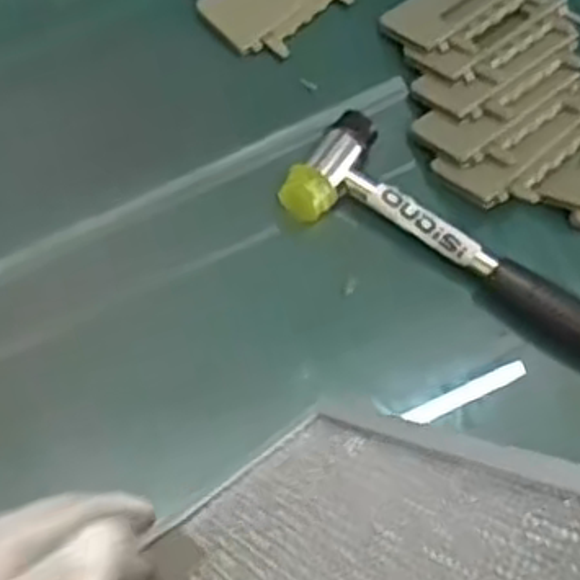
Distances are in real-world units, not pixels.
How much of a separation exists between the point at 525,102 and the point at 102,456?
2.484 feet

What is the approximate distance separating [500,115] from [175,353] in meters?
0.689

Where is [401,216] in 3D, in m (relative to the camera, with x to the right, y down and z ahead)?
(0.055, -0.037, 0.526)

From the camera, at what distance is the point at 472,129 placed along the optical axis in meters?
0.544

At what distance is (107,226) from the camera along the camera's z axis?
3.733 feet

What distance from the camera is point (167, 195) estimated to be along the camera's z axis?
1.133 meters

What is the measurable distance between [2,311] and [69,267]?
9.0cm

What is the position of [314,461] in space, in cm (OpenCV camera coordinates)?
(1.0, 7.5, 44.4)

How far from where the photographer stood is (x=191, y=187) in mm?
1121

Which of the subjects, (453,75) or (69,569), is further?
(453,75)

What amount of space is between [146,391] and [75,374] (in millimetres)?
84

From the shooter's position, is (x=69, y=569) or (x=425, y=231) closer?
(x=69, y=569)

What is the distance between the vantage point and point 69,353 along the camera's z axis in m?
1.144

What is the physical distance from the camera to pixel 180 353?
116.9cm

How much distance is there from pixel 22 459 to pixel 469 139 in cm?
74.7

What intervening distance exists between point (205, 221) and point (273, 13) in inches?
22.26

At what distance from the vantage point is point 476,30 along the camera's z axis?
570mm

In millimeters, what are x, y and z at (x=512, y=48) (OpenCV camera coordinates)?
(117, -128, 565)

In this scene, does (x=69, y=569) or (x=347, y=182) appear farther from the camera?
(x=347, y=182)

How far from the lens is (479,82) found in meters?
0.555

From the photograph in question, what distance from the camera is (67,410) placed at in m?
1.141
